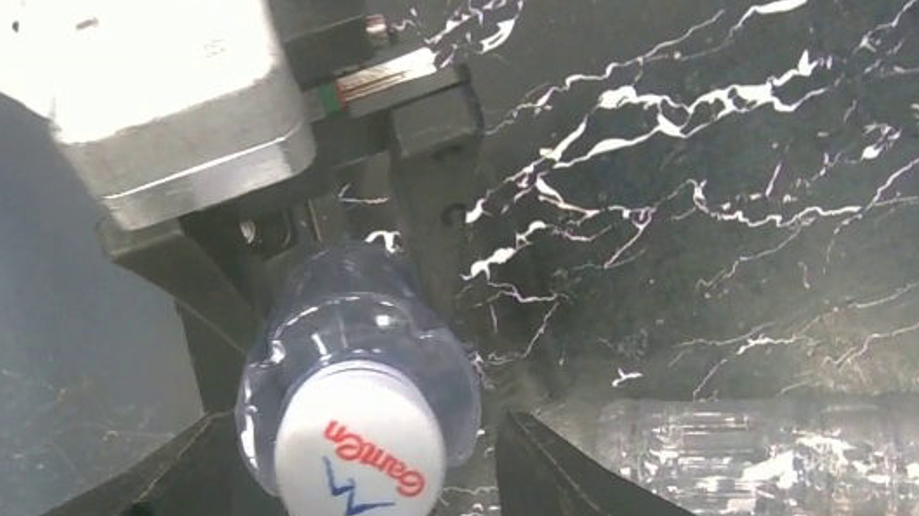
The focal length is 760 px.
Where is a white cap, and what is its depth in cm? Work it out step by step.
Location: (360, 442)
Edges: (276, 470), (441, 437)
Size in the image = √((441 - 276)² + (470 - 437)²) = 168 px
Actual size ≈ 3.1 cm
Distance = focal length · actual size / size in the image = 760 · 3.1 / 168 = 14.0 cm
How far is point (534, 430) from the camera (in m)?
0.126
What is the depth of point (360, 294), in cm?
16.5
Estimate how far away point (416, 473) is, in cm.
13.7
